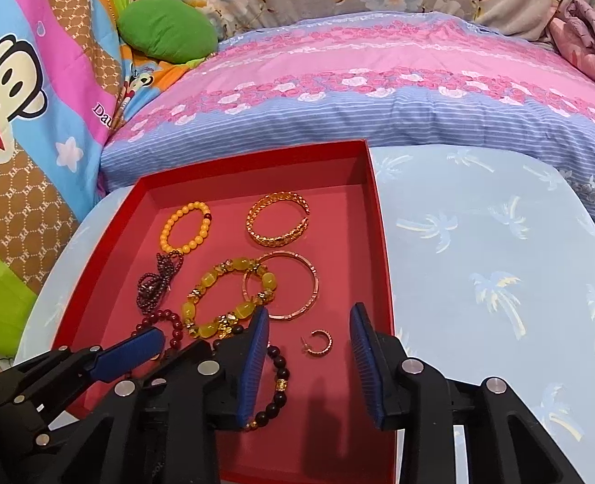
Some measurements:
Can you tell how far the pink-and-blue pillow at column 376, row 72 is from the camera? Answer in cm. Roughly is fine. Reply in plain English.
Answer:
The depth of the pink-and-blue pillow at column 376, row 72 is 38cm.
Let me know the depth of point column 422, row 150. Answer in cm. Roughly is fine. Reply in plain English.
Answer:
The z-distance from the camera to point column 422, row 150 is 27cm.
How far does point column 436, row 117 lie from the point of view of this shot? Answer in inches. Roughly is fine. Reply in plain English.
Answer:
The range from the camera to point column 436, row 117 is 11in.
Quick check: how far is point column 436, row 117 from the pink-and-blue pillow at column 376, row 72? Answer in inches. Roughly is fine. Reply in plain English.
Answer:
Measured in 3D, the distance from point column 436, row 117 to the pink-and-blue pillow at column 376, row 72 is 6in.
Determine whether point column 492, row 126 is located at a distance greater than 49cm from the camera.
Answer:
No
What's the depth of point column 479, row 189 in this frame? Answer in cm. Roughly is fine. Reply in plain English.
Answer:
The camera sees point column 479, row 189 at a depth of 22cm.
